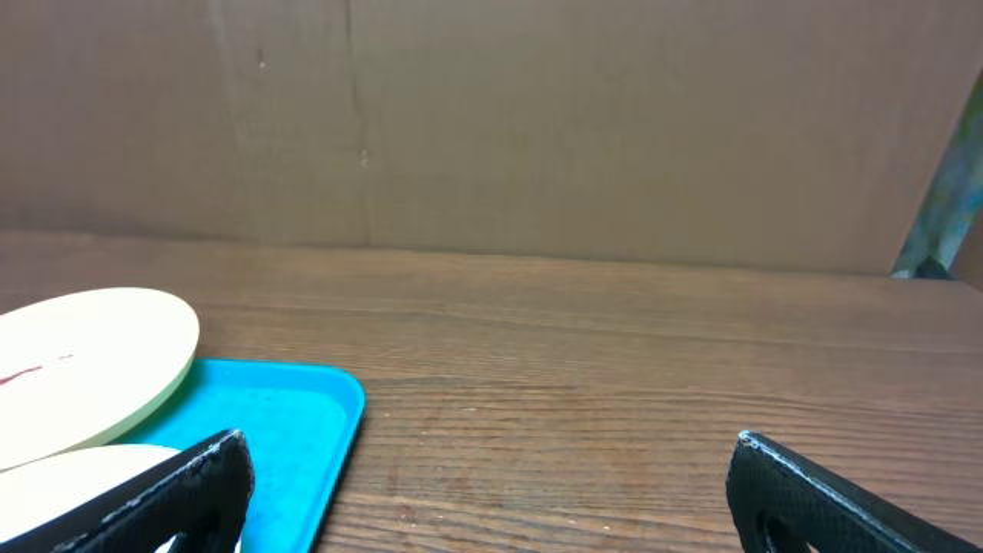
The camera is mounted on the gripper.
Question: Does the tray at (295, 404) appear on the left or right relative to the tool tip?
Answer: left

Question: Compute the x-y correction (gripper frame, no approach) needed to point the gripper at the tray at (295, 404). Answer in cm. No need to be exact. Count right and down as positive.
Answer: [-14, 17]

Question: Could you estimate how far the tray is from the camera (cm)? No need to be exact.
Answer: 37

